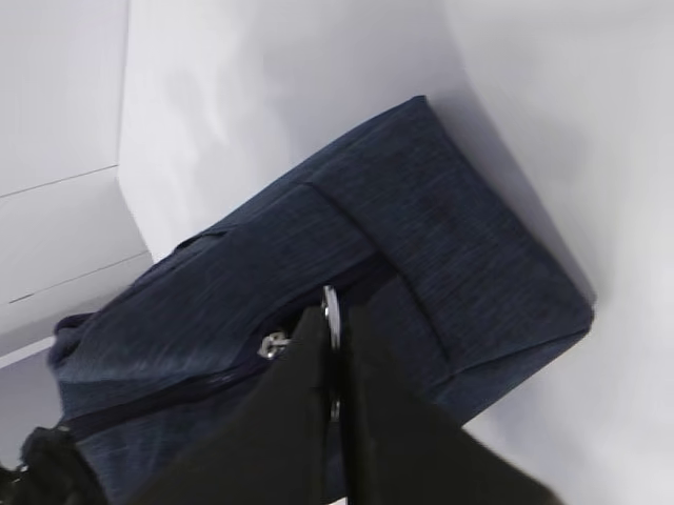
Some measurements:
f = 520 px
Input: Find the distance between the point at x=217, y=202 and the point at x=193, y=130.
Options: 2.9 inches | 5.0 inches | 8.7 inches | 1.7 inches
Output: 2.9 inches
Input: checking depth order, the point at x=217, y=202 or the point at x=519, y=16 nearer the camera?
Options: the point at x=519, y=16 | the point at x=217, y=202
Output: the point at x=519, y=16
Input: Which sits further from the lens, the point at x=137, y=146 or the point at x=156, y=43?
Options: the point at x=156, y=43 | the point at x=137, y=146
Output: the point at x=137, y=146
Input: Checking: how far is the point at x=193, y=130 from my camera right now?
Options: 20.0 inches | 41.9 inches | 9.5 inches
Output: 20.0 inches
